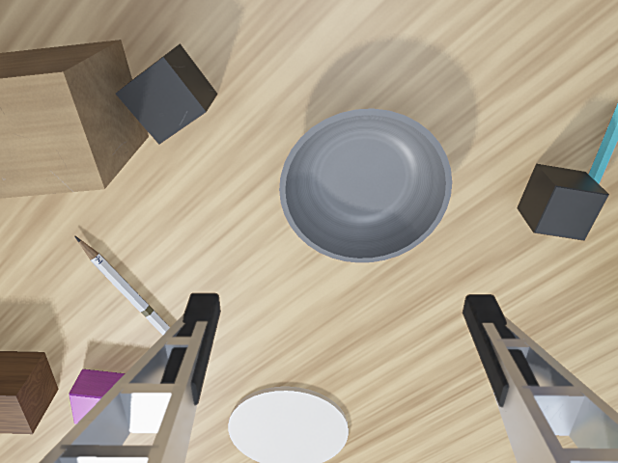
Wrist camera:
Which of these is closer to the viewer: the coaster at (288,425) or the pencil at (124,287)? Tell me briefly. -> The pencil is closer.
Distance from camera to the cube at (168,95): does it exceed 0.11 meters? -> yes
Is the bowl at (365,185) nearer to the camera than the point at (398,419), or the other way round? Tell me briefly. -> The bowl at (365,185), I think.
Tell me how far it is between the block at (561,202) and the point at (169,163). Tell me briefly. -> I'd say 0.198 meters.
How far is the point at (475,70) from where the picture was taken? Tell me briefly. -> Roughly 0.236 meters from the viewpoint.
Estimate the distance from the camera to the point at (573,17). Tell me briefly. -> 0.223 meters.
